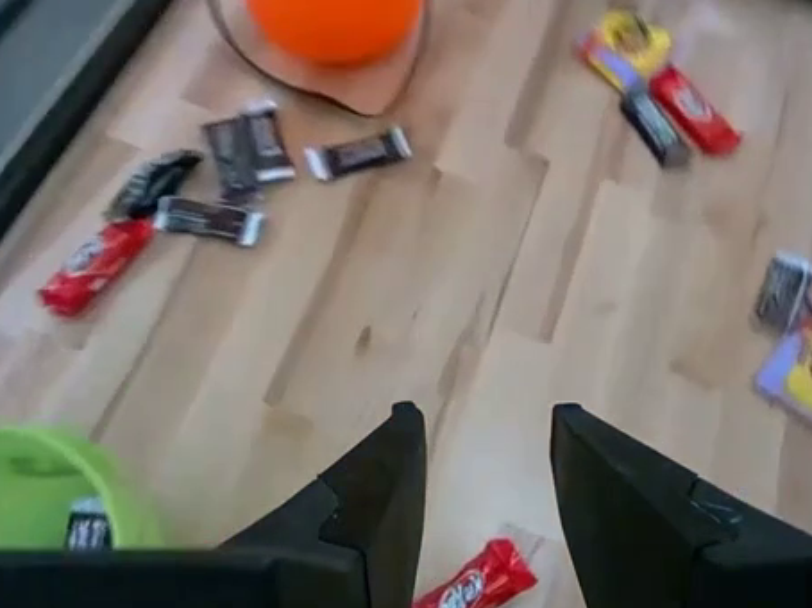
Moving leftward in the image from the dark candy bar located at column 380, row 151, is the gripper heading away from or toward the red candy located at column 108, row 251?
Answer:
toward
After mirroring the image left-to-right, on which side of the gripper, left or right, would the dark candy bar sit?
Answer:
right
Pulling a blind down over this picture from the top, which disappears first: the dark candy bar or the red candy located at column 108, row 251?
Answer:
the dark candy bar
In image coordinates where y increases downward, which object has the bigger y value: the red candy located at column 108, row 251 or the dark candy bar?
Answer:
the red candy
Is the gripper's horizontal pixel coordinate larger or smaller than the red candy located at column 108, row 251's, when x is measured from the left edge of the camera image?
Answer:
larger
